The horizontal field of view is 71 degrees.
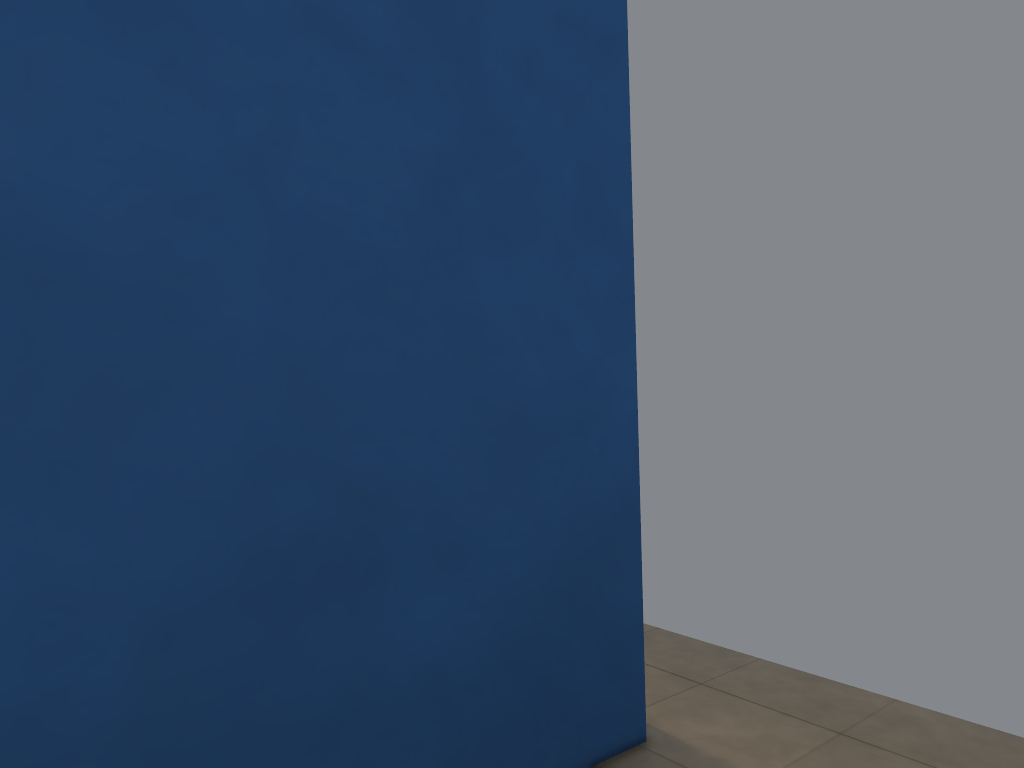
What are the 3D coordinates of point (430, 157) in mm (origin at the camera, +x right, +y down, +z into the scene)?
(-163, -453, 1444)

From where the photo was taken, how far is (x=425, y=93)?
56.74 inches

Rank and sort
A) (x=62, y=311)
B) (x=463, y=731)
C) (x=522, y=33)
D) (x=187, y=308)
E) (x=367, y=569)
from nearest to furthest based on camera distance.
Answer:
(x=62, y=311) → (x=187, y=308) → (x=367, y=569) → (x=463, y=731) → (x=522, y=33)

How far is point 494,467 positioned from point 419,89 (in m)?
0.78

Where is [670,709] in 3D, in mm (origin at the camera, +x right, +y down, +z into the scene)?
(430, 884, 1962)

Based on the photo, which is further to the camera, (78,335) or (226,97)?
(226,97)

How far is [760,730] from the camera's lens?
182.8 centimetres

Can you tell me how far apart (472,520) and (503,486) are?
103 mm

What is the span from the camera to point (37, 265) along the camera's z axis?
1.03 meters

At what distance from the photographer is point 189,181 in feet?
3.80

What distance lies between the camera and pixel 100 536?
1.07 metres

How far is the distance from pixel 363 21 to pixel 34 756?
131.1 cm

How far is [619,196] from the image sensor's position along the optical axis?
1783 millimetres

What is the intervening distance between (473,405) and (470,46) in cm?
75.2

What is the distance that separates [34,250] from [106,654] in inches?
23.45

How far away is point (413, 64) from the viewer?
1.43 meters

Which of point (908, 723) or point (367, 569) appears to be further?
point (908, 723)

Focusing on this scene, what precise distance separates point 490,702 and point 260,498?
663 mm

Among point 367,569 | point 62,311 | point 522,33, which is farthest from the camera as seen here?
point 522,33

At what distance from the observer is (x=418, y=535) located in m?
1.40

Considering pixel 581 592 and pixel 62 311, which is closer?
pixel 62 311

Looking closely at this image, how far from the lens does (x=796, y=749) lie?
1.73 m

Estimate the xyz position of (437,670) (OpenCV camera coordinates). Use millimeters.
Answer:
(-146, 562, 1419)
